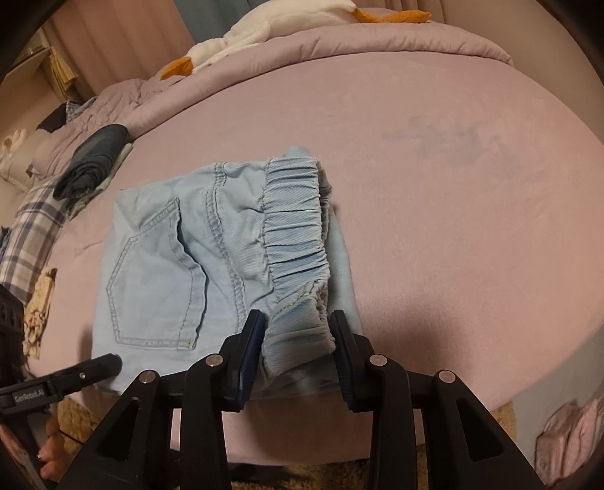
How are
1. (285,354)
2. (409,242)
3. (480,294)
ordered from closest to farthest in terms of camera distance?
1. (285,354)
2. (480,294)
3. (409,242)

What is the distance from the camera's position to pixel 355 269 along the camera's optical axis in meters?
0.146

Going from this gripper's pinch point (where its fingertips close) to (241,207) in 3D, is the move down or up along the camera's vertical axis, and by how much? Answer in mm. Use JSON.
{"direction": "up", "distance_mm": 68}

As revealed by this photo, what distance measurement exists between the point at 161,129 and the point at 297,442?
673mm

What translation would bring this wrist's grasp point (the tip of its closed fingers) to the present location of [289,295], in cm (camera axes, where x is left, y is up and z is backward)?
(0.8, 2.0, 2.4)

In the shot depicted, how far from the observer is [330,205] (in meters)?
0.171

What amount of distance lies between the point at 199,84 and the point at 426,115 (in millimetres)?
548

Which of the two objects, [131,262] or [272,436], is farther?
[131,262]

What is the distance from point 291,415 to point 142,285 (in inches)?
5.92

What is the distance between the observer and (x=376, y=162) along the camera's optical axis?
187mm

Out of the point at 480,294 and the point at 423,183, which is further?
the point at 423,183

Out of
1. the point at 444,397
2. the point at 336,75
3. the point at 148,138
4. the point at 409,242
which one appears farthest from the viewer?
the point at 148,138

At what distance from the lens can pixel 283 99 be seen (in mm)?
313

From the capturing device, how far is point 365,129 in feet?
0.710

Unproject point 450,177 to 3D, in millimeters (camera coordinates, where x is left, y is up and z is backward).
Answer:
(-124, 69, -160)

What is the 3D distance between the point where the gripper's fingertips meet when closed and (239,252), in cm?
5.6

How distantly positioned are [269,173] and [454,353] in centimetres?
14.9

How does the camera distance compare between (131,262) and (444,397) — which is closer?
(444,397)

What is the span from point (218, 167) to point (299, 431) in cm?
17.7

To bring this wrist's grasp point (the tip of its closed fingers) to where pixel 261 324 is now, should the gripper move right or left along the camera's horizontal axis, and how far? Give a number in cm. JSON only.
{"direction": "left", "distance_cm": 2.0}

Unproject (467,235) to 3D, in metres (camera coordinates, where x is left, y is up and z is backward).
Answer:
(-0.115, 0.017, -0.134)

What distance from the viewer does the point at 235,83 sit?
45.1cm

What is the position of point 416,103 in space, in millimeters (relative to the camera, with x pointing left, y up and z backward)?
(-147, 204, -227)

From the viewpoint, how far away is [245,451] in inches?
4.15

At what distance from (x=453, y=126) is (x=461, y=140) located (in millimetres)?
28

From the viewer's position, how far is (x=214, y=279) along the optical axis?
0.145m

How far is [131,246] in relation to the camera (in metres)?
0.170
